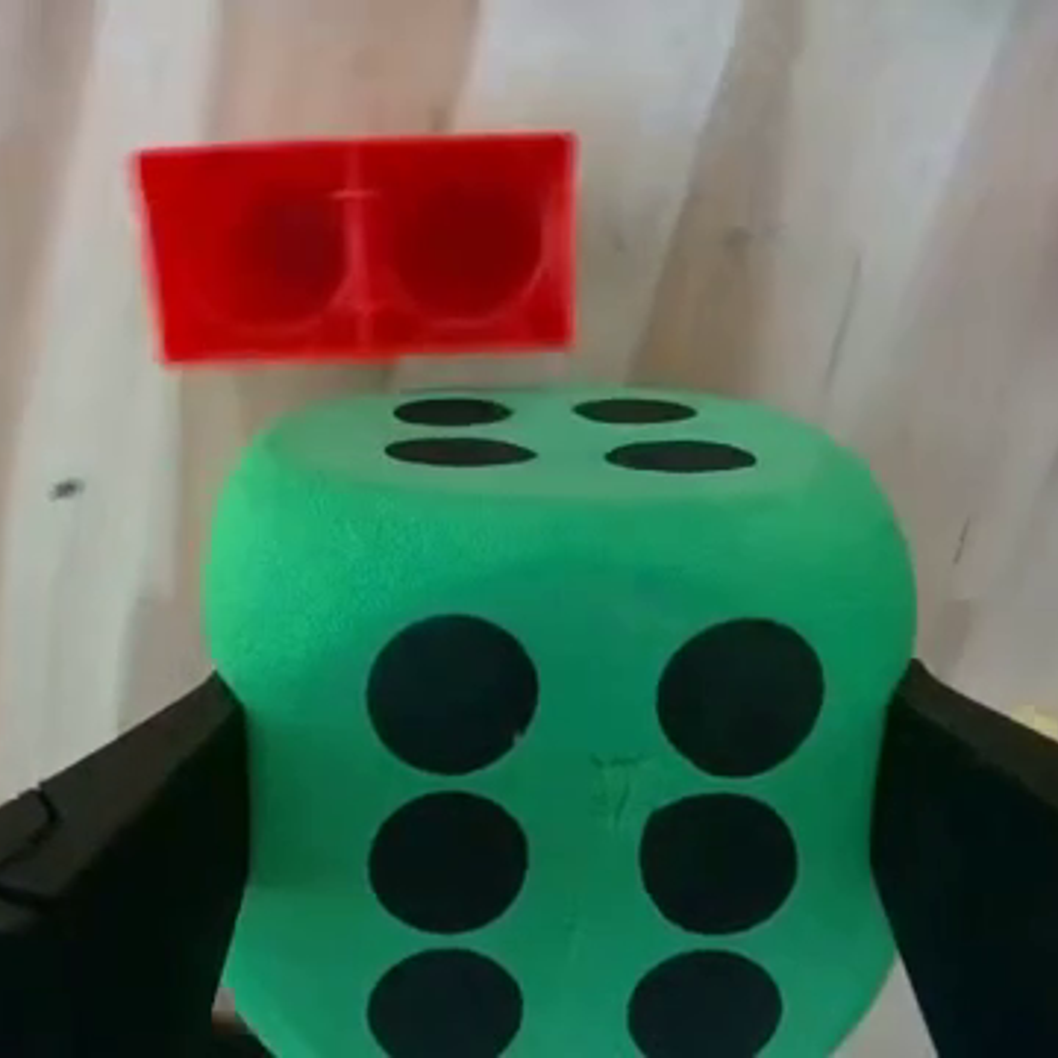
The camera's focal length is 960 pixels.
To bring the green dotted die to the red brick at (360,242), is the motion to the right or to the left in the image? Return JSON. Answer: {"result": "left"}
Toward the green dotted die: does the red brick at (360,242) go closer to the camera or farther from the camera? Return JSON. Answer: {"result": "closer"}
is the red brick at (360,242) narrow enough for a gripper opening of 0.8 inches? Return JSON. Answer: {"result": false}
